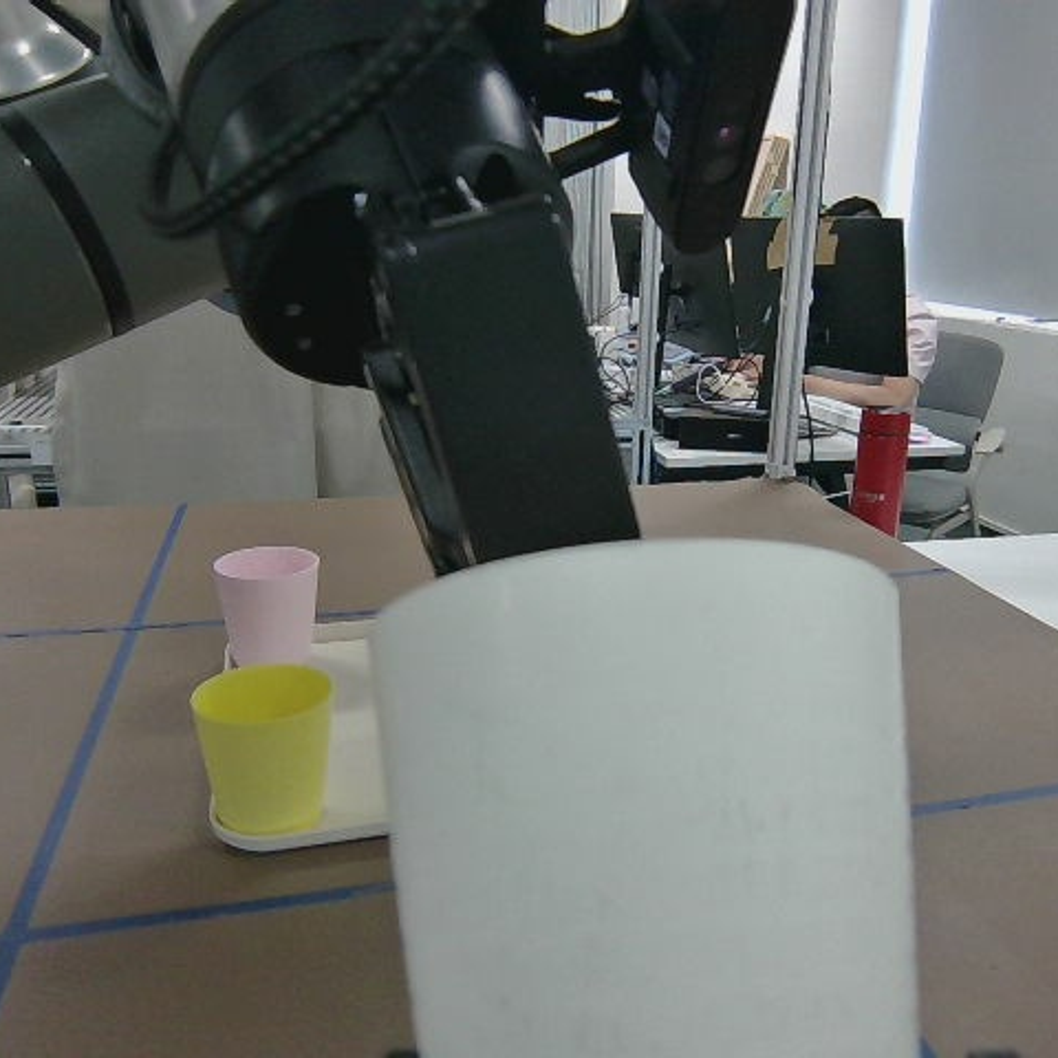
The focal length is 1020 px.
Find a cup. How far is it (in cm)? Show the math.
Location: (261, 715)
Edge pixels: (262, 666), (262, 834)
Size in the image = 834 - 666 = 168 px
Real size ≈ 9.7 cm
Distance = focal length × real size / size in the image = 1020 × 9.7 / 168 = 58.9 cm
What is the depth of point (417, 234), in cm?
15.4
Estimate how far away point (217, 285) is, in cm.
29.6
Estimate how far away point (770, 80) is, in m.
0.250
